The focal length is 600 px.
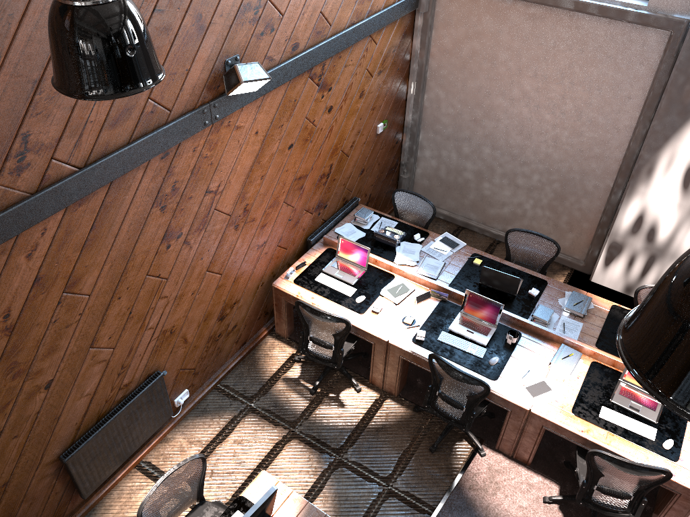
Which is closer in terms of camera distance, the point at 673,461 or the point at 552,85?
the point at 673,461

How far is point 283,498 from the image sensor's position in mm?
4366

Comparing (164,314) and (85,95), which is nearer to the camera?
(85,95)

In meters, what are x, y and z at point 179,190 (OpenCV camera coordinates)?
(-1.26, -0.52, 4.56)

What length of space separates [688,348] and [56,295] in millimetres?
3725

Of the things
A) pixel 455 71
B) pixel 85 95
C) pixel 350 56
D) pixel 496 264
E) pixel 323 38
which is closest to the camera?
pixel 85 95

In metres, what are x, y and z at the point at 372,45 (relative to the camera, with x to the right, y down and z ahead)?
(0.29, -2.24, 6.27)

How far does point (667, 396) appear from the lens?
1.38m

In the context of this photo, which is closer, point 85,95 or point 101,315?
point 85,95

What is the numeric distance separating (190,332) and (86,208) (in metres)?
1.84

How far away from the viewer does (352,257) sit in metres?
6.30

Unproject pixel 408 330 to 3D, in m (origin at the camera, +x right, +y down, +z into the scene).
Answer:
(0.60, 0.69, 5.66)

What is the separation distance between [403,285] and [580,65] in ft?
9.66

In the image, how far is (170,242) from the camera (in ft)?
15.4

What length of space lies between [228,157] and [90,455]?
2.61 meters

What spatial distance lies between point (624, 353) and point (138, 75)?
2.01m

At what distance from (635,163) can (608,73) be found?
972 mm

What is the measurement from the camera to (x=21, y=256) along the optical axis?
11.8 ft

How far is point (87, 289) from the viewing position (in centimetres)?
414

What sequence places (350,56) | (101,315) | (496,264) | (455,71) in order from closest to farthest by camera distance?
(101,315) < (350,56) < (496,264) < (455,71)

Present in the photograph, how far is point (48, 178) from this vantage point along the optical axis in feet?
11.6

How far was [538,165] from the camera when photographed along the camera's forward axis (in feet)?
23.3

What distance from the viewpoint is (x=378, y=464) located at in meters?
5.41
